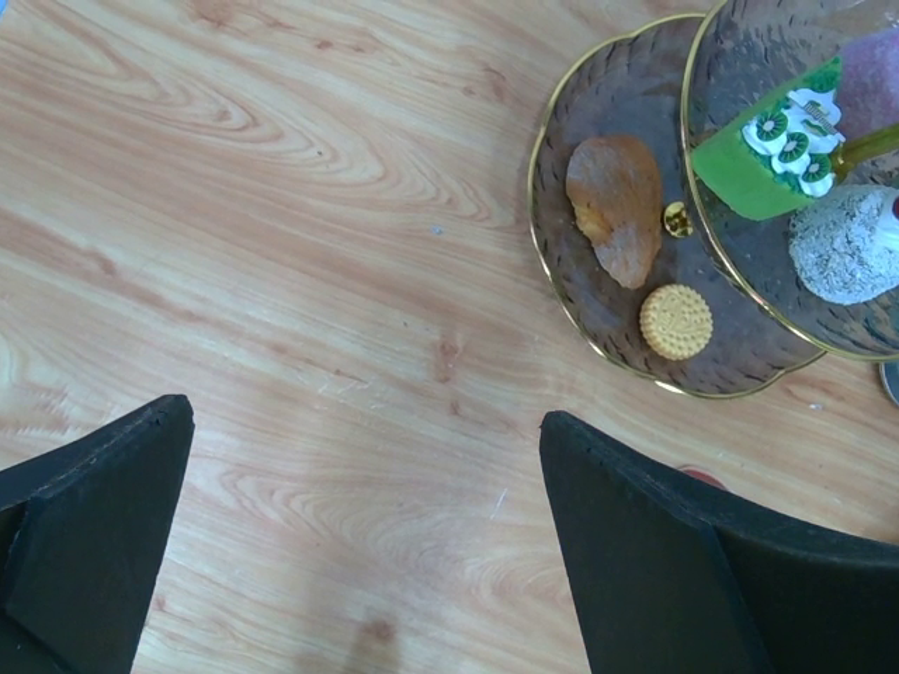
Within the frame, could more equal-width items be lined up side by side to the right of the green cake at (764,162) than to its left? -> No
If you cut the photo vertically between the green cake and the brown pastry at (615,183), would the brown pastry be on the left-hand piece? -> Yes
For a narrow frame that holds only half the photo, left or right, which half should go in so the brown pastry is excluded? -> Left
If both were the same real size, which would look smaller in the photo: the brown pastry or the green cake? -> The brown pastry
